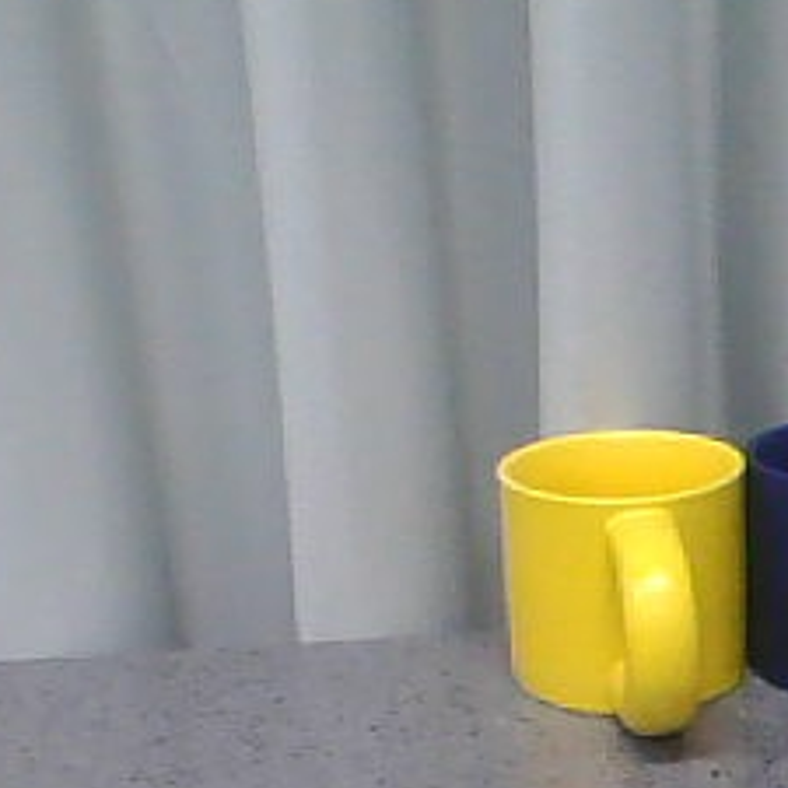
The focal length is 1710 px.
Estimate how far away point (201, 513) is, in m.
0.71
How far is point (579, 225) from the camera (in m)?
0.64
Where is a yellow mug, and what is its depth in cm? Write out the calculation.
Pixel: (621, 520)
Endpoints: (509, 583), (744, 583)
Apparent size = 744 - 509 = 235 px
Real size ~ 8.4 cm
Distance = focal length * real size / apparent size = 1710 * 8.4 / 235 = 61.1 cm
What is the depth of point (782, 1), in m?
0.62
